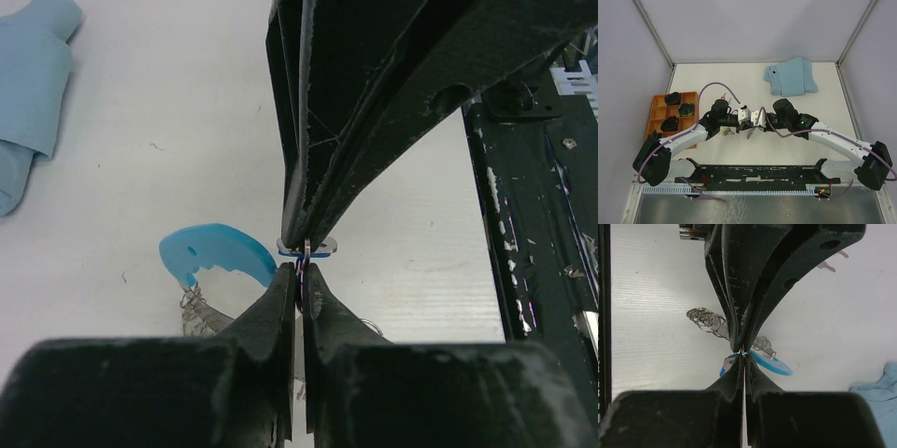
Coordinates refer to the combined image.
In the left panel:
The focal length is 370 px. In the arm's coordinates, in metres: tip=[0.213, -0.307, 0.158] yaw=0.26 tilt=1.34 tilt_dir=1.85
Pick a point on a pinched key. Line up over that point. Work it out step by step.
Pinched key: at (304, 264)
Spot straight below the gripper: (298, 270)
Offset right in the image ≈ 0.003 m
Offset up in the image ≈ -0.003 m
Image right, in the arm's axes = (cos(yaw), sin(yaw)) = (cos(0.26), sin(0.26)) = (0.966, 0.257)
Image up, in the arm's axes = (-sin(yaw), cos(yaw)) = (-0.257, 0.966)
Move = offset right * image right + offset up * image up = 0.003 * (0.966, 0.257) + (-0.003) * (-0.257, 0.966) = (0.004, -0.002) m
Target = tip + move = (0.213, -0.307) + (0.004, -0.002) = (0.217, -0.309) m
Length of the move = sqrt(0.004^2 + (-0.002)^2) = 0.004 m
Lined up before moving (within 0.02 m)? 0.004 < 0.02, so yes
